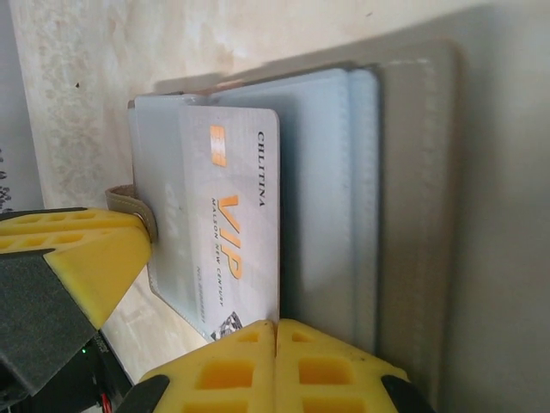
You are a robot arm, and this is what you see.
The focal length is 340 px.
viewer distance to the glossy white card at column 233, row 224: 0.100 metres
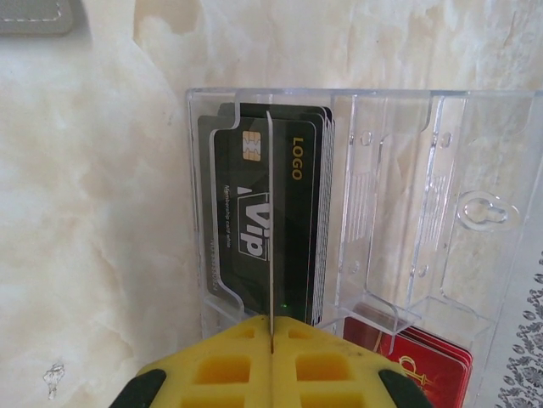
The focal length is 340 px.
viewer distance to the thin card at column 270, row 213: 0.127 metres
